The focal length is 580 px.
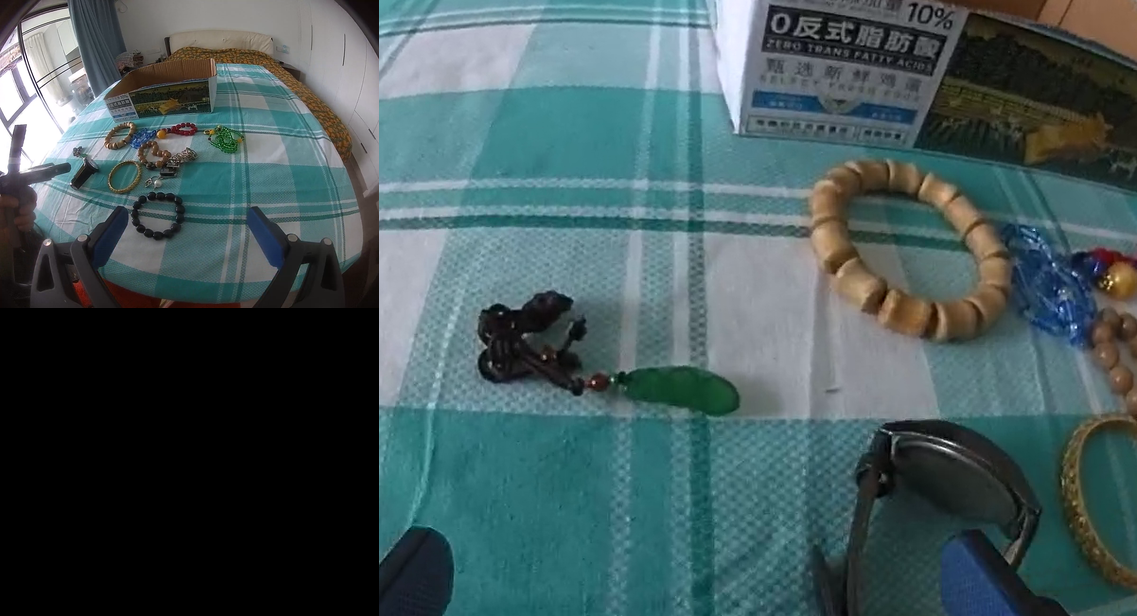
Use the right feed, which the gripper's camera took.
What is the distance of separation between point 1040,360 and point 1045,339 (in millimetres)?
13

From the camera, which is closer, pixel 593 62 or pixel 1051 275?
pixel 1051 275

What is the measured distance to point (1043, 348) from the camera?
210 mm

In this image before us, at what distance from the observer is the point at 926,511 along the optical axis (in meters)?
0.160

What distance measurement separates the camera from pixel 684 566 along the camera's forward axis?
138 mm

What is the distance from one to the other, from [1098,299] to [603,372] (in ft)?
0.702

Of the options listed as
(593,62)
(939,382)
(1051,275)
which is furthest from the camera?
(593,62)

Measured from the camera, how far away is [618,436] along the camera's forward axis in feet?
0.513

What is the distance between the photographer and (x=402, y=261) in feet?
0.589

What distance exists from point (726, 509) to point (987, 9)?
431mm

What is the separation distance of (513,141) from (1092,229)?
28.2cm

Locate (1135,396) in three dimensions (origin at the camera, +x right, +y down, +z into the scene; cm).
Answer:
(15.1, 3.0, 19.5)

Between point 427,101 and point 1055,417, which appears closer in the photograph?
point 1055,417

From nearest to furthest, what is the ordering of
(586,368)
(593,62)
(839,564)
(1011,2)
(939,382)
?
(839,564) < (586,368) < (939,382) < (593,62) < (1011,2)

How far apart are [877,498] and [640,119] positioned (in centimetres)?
18.6

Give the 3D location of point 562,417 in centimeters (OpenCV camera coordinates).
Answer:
(-5.5, 3.1, 15.7)

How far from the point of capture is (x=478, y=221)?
0.645ft

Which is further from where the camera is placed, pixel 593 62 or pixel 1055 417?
pixel 593 62

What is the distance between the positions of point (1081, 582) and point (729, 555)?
0.381ft

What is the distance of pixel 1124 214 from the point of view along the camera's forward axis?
0.948 ft

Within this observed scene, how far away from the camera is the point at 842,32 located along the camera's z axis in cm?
21.5

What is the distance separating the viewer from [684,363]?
0.176m

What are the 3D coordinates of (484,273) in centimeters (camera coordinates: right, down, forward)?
(-9.2, -1.3, 18.3)
